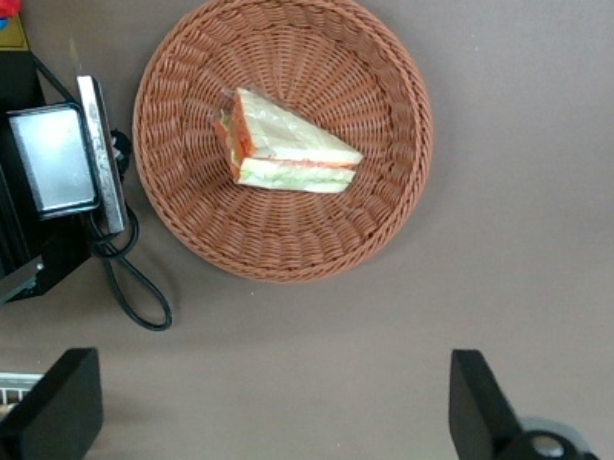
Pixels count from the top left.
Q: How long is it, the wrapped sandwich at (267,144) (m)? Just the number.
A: 0.144
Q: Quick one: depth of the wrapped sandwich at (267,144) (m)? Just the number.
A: 0.507
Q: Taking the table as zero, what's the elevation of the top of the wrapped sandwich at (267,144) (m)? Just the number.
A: 0.134
